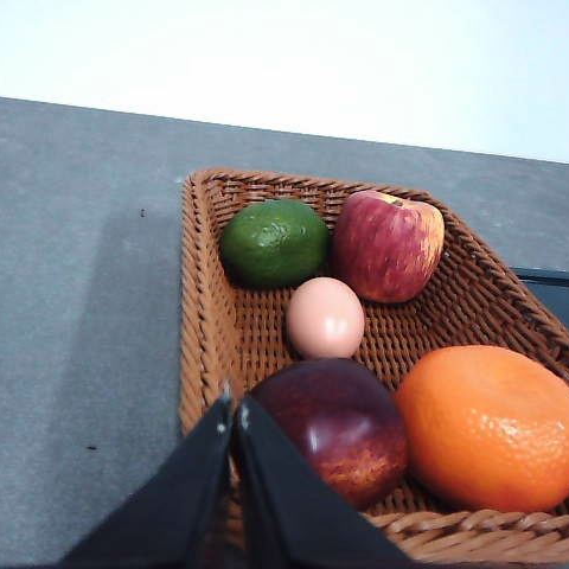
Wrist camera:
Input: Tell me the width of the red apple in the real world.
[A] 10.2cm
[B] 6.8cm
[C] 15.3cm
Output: [B] 6.8cm
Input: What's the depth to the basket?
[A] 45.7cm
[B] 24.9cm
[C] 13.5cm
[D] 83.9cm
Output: [B] 24.9cm
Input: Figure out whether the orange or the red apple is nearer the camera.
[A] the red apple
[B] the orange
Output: [B] the orange
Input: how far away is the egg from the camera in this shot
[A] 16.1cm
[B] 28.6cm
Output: [B] 28.6cm
